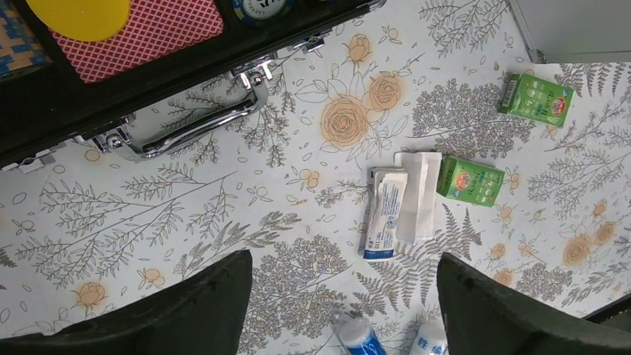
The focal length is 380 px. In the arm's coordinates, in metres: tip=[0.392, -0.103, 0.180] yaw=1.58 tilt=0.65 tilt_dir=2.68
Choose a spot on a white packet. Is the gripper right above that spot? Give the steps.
White packet: at (422, 163)
Where the gripper would land: (274, 174)
Gap right in the image ≈ 0.122 m
Gap up in the image ≈ 0.005 m
Image right, in the arm's axes = (cos(yaw), sin(yaw)) = (cos(1.58), sin(1.58)) = (-0.009, 1.000)
Image up, in the arm's axes = (-sin(yaw), cos(yaw)) = (-1.000, -0.009)
Move = gap right * image right + gap up * image up = 0.122 * (-0.009, 1.000) + 0.005 * (-1.000, -0.009) = (-0.006, 0.122) m
Goal = tip + move = (0.392, -0.103) + (-0.006, 0.122) = (0.386, 0.019) m
Distance to move = sqrt((-0.006)^2 + 0.122^2) = 0.122 m
Lined up (within 0.02 m)? 0.122 >= 0.02, so no
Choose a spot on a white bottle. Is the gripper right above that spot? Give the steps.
White bottle: at (357, 334)
Where the gripper would land: (274, 174)
Gap right in the image ≈ 0.064 m
Gap up in the image ≈ -0.147 m
Image right, in the arm's axes = (cos(yaw), sin(yaw)) = (cos(1.58), sin(1.58)) = (-0.009, 1.000)
Image up, in the arm's axes = (-sin(yaw), cos(yaw)) = (-1.000, -0.009)
Move = gap right * image right + gap up * image up = 0.064 * (-0.009, 1.000) + (-0.147) * (-1.000, -0.009) = (0.146, 0.065) m
Goal = tip + move = (0.392, -0.103) + (0.146, 0.065) = (0.538, -0.038) m
Distance to move = sqrt(0.146^2 + 0.065^2) = 0.160 m
Lined up (within 0.02 m)? 0.160 >= 0.02, so no
